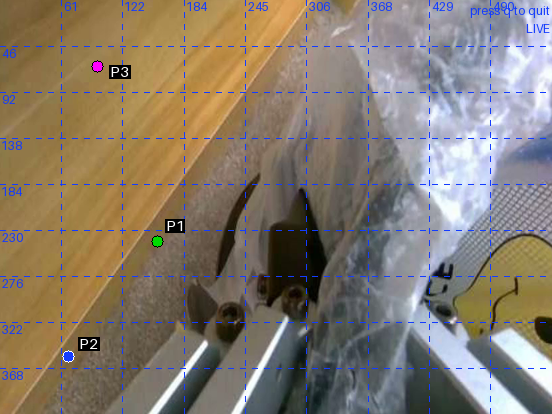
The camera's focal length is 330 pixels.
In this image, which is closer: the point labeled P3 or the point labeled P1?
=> Between the point labeled P3 and the point labeled P1, the lens is nearest to the point labeled P3.
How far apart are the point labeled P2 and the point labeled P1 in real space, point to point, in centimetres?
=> The real-world distance between the point labeled P2 and the point labeled P1 is approximately 12 cm.
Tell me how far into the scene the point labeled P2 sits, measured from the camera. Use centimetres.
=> Measured from the camera, the point labeled P2 is 28 cm away.
